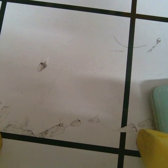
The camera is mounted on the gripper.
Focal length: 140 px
Operator: What left-right shift would put the TCP in line with the card holder at x=167, y=108, in cm? Digits only. Count right as positive.
Robot: +6.8
Operator: How far is it, along the gripper's heading, from the fingertips to the card holder at x=167, y=108, in cm? Digits only.
Robot: 0.9
Operator: Using the camera on my hand, how far up or down is the card holder at x=167, y=108 from where I point, in cm? Digits only. Count down as positive.
Robot: -1.5
